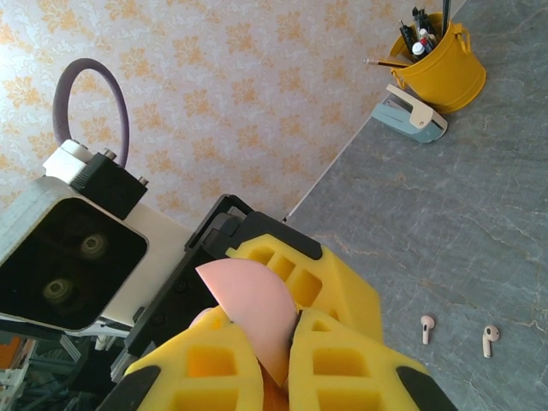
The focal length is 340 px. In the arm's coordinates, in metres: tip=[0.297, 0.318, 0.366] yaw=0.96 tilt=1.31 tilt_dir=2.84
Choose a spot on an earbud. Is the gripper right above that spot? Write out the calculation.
Earbud: at (491, 334)
Spot straight below the gripper: (278, 328)
Error right in the picture ≈ -0.044 m, after correcting for the viewing angle (in raw pixels, the point is right of the landing spot)
Error up in the picture ≈ 0.090 m
Picture right, in the arm's axes = (cos(yaw), sin(yaw)) = (cos(0.96), sin(0.96)) = (0.574, 0.819)
Picture up, in the arm's axes = (-sin(yaw), cos(yaw)) = (-0.819, 0.574)
Move = error right × picture right + error up × picture up = -0.044 × (0.574, 0.819) + 0.090 × (-0.819, 0.574) = (-0.099, 0.016) m
Target = tip + move = (0.297, 0.318) + (-0.099, 0.016) = (0.198, 0.334) m
Distance to move = √((-0.099)² + 0.016²) = 0.100 m
Lined up (within 0.02 m)? 0.100 ≥ 0.02, so no
